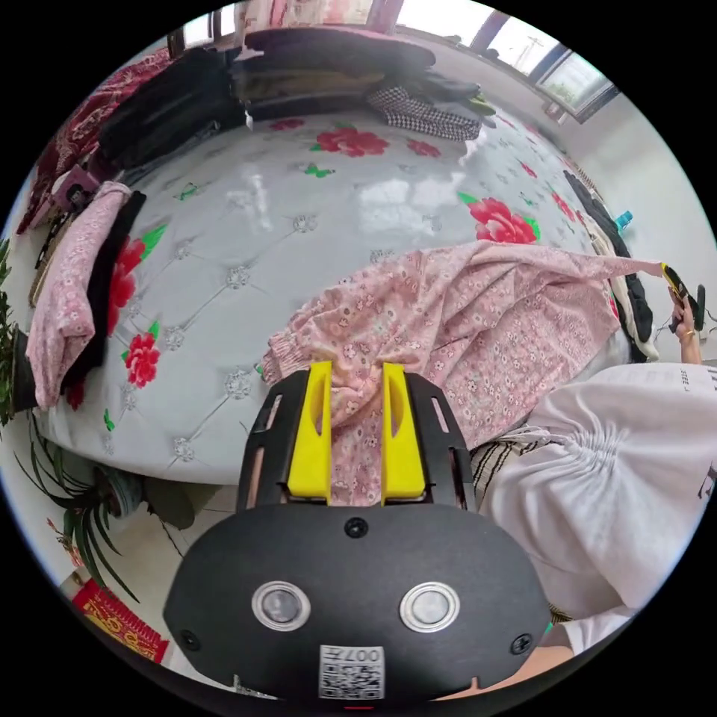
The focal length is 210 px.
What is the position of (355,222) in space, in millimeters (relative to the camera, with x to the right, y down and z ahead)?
(-8, -196, 253)

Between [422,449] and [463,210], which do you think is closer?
[422,449]

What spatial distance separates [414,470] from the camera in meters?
0.07

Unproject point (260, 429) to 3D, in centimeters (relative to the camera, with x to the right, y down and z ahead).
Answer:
(-4.1, 2.6, 7.7)

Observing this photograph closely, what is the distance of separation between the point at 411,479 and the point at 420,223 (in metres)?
0.33

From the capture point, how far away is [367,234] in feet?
0.83

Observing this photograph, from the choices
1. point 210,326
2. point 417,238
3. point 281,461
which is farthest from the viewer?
point 417,238

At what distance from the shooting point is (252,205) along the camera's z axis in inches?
9.19

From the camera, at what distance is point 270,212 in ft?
0.78

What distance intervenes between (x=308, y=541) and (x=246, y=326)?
0.761ft

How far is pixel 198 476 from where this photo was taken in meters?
0.20

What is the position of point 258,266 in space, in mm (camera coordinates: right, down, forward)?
(-129, -123, 228)

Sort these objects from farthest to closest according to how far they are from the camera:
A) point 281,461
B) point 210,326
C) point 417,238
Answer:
point 417,238 > point 210,326 > point 281,461

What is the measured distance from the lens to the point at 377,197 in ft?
0.86

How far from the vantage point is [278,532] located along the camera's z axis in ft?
0.14

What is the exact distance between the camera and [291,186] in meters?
0.25

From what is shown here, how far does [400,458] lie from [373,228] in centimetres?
29.1

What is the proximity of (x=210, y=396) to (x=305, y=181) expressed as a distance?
339 millimetres

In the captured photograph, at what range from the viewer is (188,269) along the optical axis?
21.2 cm

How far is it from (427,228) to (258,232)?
24.5 centimetres

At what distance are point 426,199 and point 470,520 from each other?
40.3 centimetres

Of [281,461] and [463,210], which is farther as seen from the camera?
[463,210]

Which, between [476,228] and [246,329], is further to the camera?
[476,228]
